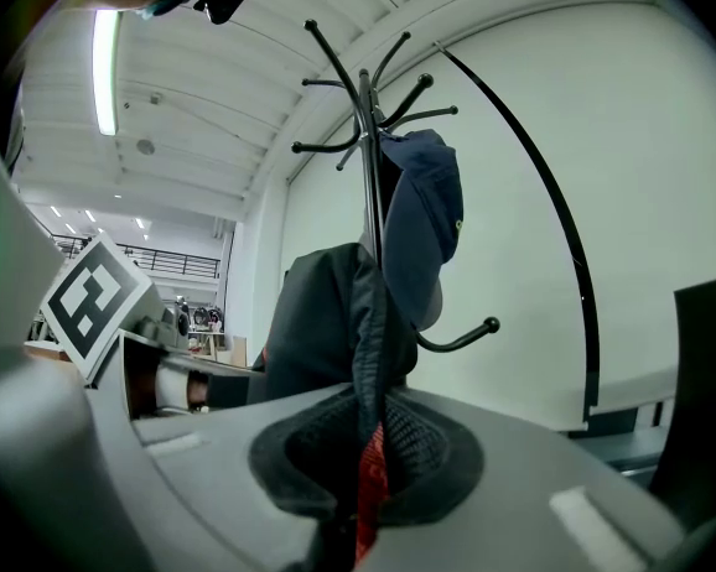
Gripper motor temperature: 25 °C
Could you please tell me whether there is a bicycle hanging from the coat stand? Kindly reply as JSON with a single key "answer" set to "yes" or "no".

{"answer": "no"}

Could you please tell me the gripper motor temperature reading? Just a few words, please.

It is 25 °C.

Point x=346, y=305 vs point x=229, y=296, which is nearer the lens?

Point x=346, y=305

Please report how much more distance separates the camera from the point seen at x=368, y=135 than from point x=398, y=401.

16.3 cm

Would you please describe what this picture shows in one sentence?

A wide-angle view from a gripper shows a black coat stand with a dark blue cap and a dark bag or garment on it, in a bright room with a white ceiling and a black-and-white marker on the left.

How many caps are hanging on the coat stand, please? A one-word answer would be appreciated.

One

